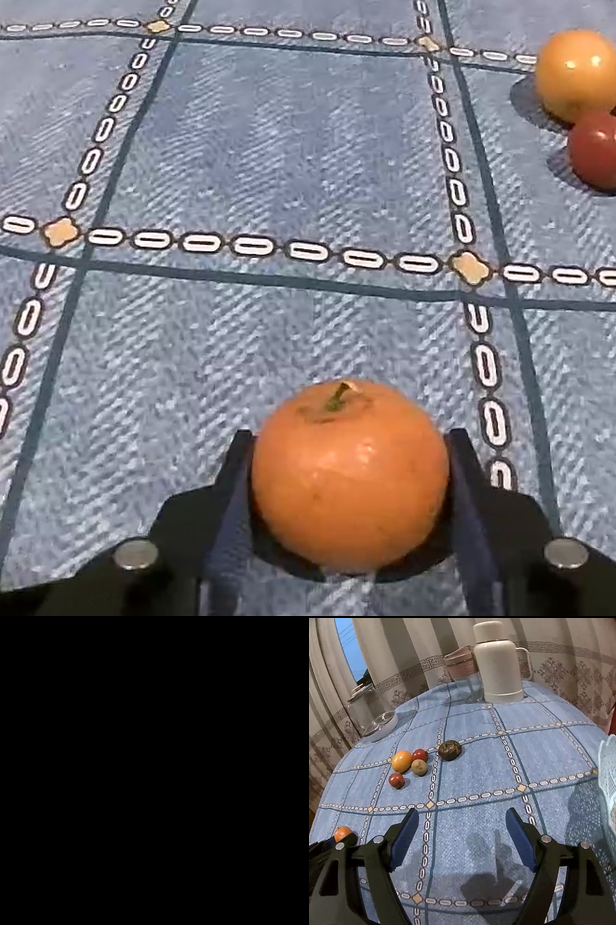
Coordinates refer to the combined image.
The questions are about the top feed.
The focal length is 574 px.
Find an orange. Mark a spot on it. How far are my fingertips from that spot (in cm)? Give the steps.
Where the fingertips would meet: at (349, 447), depth ≈ 13.1 cm
Orange: at (351, 476), depth ≈ 9.5 cm
Ahead = object depth - fingertip depth = 9.5 - 13.1 = -3.6 cm
Right of the fingertips ≈ 0.0 cm
Down from the fingertips ≈ -0.4 cm
Total distance = √(ahead² + right² + down²) = √((-3.6)² + 0.0² + (-0.4)²) = 3.6 cm
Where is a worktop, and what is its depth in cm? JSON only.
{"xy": [263, 149], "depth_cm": 19.4}
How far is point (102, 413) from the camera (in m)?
0.13
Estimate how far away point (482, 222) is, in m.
0.18
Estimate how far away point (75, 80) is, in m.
0.21
